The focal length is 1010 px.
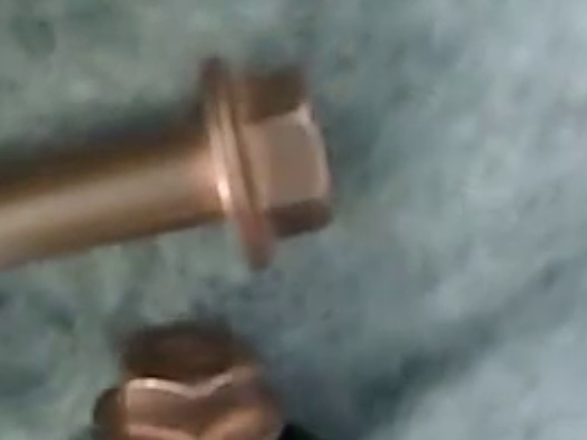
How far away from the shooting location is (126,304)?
0.120 m

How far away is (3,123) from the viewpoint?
0.113m

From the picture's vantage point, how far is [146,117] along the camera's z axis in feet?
0.372

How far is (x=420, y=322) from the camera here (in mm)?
123

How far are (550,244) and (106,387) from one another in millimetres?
56

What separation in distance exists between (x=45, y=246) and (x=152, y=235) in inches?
0.45

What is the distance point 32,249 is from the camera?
0.107 metres

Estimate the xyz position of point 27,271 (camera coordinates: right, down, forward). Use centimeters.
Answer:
(-3.1, 0.6, 11.7)

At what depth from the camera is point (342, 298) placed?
0.122 meters

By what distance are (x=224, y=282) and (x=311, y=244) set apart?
11 millimetres

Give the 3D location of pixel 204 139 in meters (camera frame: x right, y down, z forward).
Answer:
(-0.009, -0.008, 0.105)

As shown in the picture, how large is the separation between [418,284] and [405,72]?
0.083ft

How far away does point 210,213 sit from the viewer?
10.6 cm

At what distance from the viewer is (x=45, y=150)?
0.114 m

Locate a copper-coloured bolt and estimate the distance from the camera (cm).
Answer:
(193, 416), 10.7 cm
